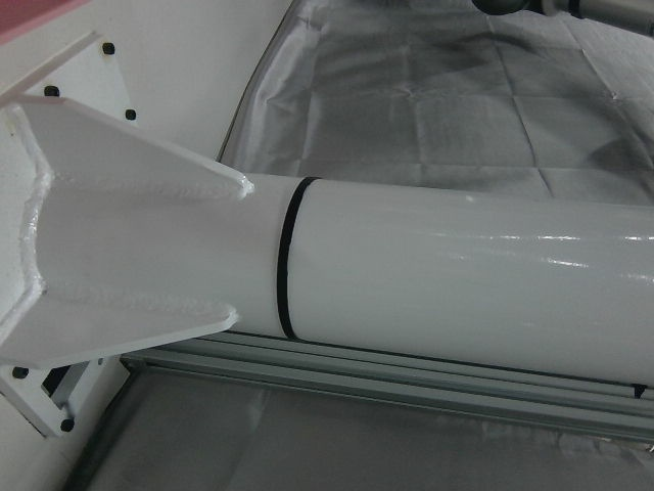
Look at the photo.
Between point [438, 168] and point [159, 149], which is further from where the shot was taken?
point [438, 168]
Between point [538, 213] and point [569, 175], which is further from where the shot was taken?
point [569, 175]
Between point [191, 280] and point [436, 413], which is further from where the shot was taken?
point [436, 413]
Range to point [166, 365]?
~0.525 m
